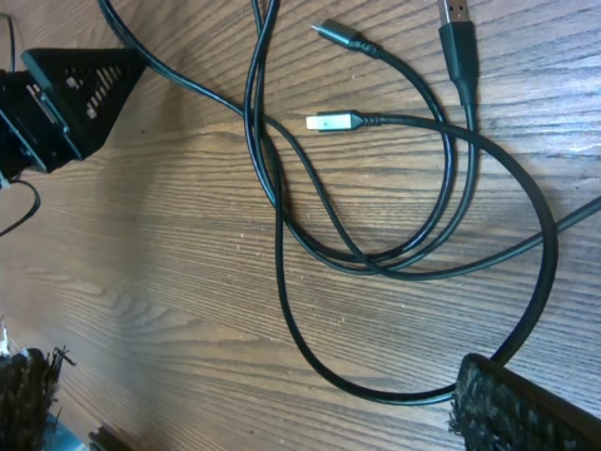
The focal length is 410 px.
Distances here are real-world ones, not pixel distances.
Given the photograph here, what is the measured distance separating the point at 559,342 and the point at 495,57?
0.433ft

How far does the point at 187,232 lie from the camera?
13.64 inches

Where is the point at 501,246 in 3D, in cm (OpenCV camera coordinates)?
(9.5, 1.0, 20.2)

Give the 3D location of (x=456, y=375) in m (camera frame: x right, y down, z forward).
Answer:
(0.082, 0.080, 0.225)

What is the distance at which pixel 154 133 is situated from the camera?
1.158ft

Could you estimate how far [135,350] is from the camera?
1.428 ft

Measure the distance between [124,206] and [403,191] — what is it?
0.970 feet

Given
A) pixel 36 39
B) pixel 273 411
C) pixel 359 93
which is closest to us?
pixel 359 93

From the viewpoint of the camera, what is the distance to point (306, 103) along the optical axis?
254 millimetres

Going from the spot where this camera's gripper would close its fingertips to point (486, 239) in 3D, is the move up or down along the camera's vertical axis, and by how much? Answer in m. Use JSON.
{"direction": "up", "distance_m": 0.027}

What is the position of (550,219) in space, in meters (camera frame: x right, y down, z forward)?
(0.109, -0.002, 0.188)

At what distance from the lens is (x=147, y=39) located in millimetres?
340

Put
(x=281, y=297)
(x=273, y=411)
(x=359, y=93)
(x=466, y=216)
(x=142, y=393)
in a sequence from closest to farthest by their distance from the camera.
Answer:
(x=466, y=216) → (x=359, y=93) → (x=281, y=297) → (x=273, y=411) → (x=142, y=393)

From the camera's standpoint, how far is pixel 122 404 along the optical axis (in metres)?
0.47

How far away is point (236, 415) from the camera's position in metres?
0.34

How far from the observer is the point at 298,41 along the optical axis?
25.1 centimetres

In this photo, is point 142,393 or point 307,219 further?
point 142,393

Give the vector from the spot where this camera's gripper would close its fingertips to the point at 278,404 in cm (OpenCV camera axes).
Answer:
(-0.8, 10.2, 21.5)

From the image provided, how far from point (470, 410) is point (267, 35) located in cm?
24.3

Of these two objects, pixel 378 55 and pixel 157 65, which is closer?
pixel 378 55

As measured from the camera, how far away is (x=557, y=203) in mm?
186

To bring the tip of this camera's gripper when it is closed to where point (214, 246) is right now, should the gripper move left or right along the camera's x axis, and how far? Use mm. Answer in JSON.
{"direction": "left", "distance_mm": 61}

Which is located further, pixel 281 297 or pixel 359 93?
pixel 281 297

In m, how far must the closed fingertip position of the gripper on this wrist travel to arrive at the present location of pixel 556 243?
0.15

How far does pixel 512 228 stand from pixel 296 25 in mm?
169

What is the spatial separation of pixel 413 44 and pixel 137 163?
0.27 m

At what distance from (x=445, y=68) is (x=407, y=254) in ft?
0.32
